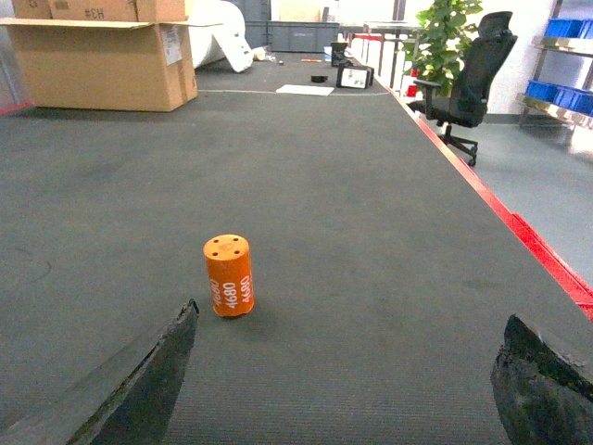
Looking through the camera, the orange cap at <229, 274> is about 14.5 inches away.
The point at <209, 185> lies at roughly 27.7 inches from the camera.
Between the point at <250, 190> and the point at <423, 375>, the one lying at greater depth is the point at <250, 190>.
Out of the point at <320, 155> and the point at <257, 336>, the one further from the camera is the point at <320, 155>.
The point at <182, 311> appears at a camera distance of 3.8 inches.
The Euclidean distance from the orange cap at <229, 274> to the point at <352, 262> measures 7.3 inches.
